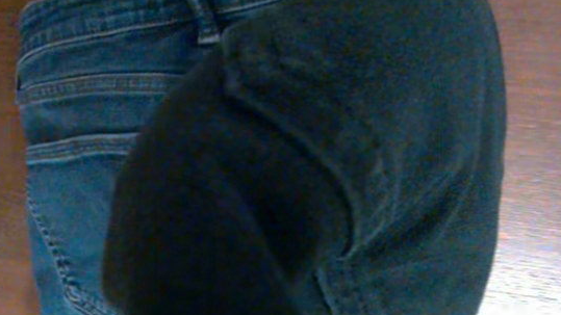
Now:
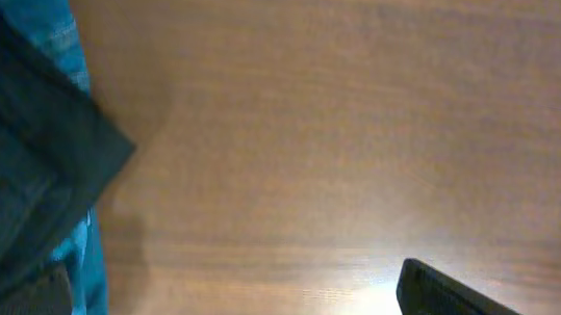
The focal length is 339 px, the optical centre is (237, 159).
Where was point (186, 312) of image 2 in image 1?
out of view
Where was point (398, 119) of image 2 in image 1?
out of view
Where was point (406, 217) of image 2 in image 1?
out of view
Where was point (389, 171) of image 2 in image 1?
out of view
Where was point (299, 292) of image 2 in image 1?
out of view
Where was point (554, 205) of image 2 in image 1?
out of view
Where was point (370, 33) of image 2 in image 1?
out of view
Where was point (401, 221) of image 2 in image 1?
out of view
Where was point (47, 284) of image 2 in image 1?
on the gripper
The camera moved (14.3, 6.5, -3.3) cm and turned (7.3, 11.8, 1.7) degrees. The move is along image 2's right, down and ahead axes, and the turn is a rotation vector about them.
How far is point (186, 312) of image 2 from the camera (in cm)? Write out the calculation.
Same point in image 1: out of view, so can't triangulate
Depth by eye ≈ 31.5 cm
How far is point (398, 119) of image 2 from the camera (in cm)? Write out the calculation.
Same point in image 1: out of view, so can't triangulate
Depth by eye ≈ 32.8 cm
